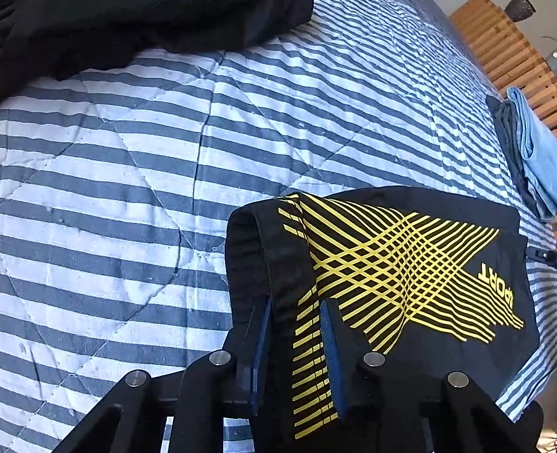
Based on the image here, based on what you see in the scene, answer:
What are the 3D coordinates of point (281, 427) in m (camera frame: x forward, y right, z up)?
(0.093, 0.000, -0.082)

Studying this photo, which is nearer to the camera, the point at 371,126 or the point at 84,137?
the point at 84,137

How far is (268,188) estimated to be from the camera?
0.594 ft

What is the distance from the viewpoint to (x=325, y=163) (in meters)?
0.208

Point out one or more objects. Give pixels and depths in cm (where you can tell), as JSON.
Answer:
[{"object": "black pants", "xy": [391, 280], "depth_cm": 17.0}, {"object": "crumpled black garment", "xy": [136, 2]}]

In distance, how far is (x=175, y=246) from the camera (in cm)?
14.6

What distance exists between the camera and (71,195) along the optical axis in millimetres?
127

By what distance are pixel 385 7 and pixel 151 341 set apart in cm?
70.0

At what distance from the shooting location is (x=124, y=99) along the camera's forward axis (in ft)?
0.510

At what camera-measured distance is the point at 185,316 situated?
0.451 ft

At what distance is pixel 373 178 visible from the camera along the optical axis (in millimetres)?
227

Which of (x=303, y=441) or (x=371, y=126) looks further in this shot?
(x=371, y=126)

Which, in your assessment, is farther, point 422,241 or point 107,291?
point 422,241

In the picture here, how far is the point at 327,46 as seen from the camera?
264mm

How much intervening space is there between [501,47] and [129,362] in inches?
57.06

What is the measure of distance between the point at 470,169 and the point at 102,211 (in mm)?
420

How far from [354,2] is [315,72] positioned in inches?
11.61

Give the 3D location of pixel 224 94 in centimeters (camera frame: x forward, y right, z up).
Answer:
(18.9, -4.1, 9.8)
